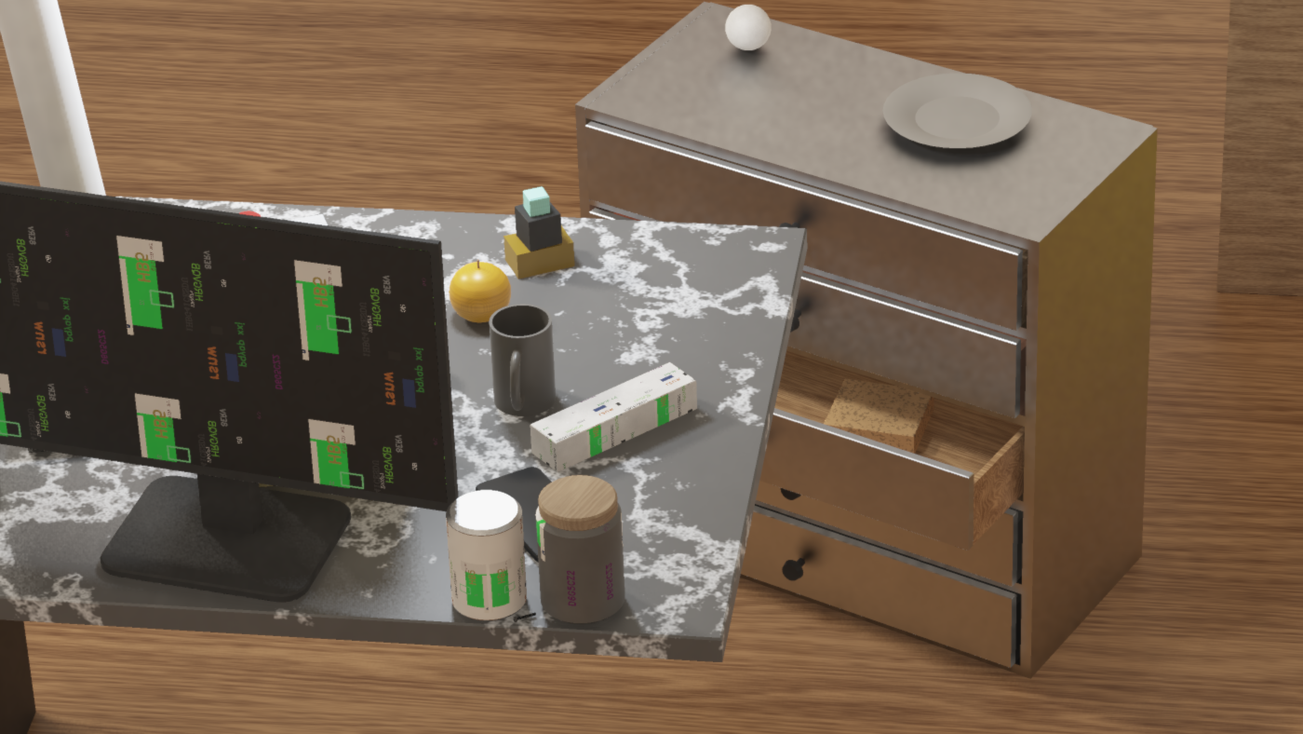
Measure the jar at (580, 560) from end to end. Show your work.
Real span ~ 14.4 cm
Edge pixels: (577, 475), (583, 623)
Span in pixels = sqrt((583 - 577)**2 + (623 - 475)**2) = 148 px
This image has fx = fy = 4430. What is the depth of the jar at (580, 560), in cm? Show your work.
Depth = focal length * real span / span in pixels = 4430 * 14.4 / 148 = 431.0 cm
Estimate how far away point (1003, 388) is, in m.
5.245
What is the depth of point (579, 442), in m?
4.540
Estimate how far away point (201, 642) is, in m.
5.586
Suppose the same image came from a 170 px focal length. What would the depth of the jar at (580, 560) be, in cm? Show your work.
Depth = focal length * real span / span in pixels = 170 * 14.4 / 148 = 16.5 cm
